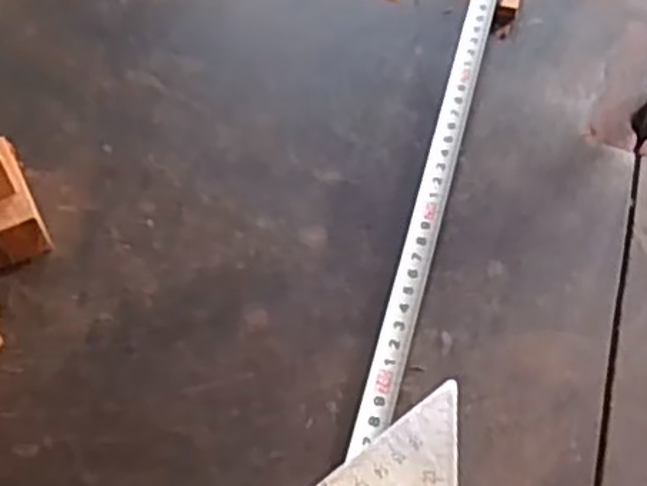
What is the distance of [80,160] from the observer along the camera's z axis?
49.0 centimetres

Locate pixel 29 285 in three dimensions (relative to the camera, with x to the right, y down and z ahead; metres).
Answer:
(-0.144, 0.021, 0.447)

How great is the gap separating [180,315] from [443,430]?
0.475 feet

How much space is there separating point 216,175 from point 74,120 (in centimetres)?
9.1

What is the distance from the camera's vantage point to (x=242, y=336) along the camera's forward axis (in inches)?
16.72

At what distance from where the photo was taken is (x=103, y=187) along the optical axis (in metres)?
0.48

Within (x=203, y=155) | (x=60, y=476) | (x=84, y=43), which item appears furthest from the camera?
(x=84, y=43)

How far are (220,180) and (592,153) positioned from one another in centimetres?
20.7

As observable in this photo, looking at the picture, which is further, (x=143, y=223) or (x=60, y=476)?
(x=143, y=223)

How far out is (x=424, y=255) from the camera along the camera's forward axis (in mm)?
444

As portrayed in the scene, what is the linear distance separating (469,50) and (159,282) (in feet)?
0.75

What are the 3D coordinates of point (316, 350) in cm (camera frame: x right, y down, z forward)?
(-0.3, 5.1, 41.7)

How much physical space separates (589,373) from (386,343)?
98mm

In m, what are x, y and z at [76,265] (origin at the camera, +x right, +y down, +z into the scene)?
(-0.123, 0.011, 0.453)

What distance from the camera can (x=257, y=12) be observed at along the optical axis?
55.7cm

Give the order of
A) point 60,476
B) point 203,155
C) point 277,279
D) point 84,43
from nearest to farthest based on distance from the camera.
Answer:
point 60,476 < point 277,279 < point 203,155 < point 84,43

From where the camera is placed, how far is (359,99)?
51.3 cm

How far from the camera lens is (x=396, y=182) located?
1.549 ft

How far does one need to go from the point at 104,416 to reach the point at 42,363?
1.65 inches

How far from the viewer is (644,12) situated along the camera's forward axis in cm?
54.6

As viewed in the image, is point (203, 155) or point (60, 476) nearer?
point (60, 476)

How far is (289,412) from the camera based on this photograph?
40.2 cm
